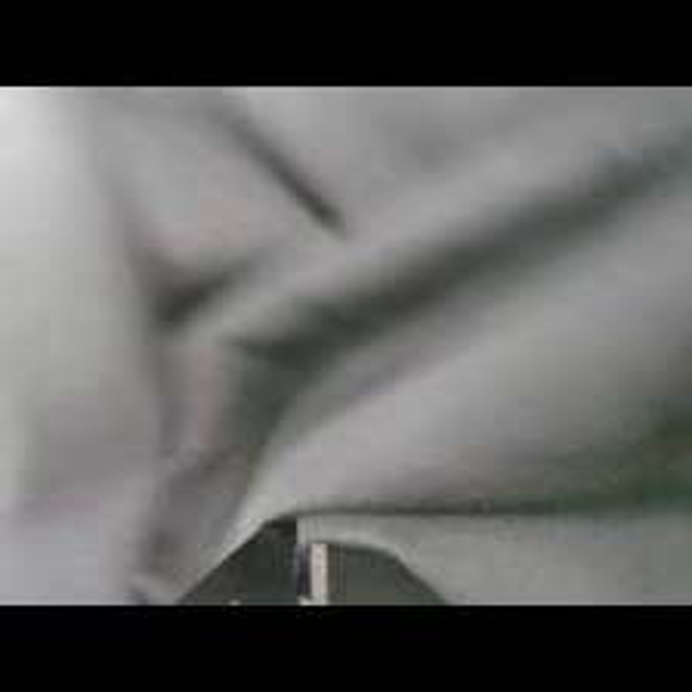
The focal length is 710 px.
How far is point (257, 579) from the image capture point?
5.54 inches

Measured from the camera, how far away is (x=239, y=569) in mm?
145

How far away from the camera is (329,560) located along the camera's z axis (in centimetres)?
15.8

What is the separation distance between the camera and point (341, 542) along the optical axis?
0.536ft
